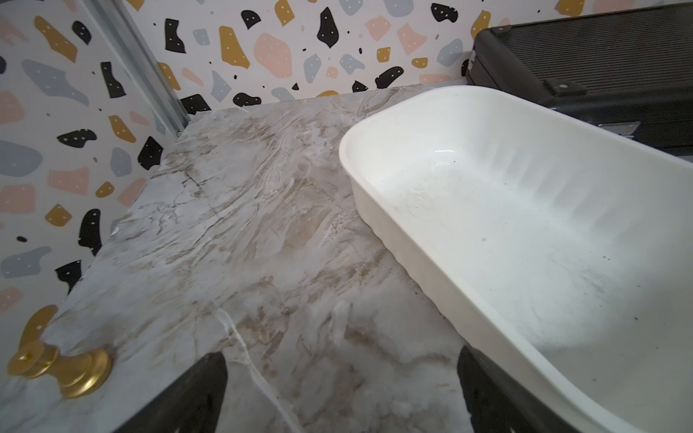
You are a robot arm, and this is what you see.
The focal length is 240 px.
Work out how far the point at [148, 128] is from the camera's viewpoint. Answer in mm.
369 mm

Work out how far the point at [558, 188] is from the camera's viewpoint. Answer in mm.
202 mm

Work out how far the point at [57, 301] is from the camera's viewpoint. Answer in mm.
242 mm

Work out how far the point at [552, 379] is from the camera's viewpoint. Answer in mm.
89 mm

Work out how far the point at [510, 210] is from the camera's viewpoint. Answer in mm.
214 mm

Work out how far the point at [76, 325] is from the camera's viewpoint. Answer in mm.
200 mm

